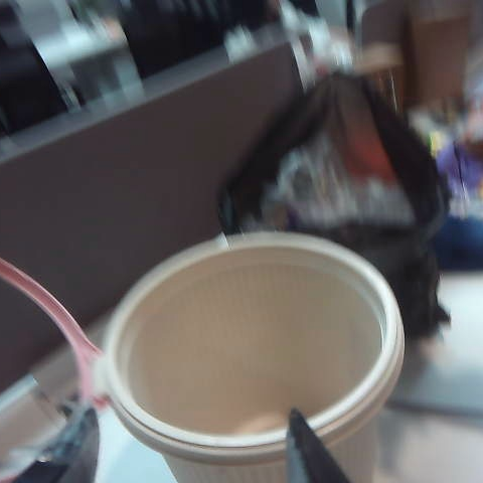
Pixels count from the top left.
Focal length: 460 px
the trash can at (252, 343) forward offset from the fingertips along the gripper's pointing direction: 0.345 metres
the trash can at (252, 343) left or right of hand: right
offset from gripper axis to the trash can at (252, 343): right by 0.026 metres and down by 0.282 metres
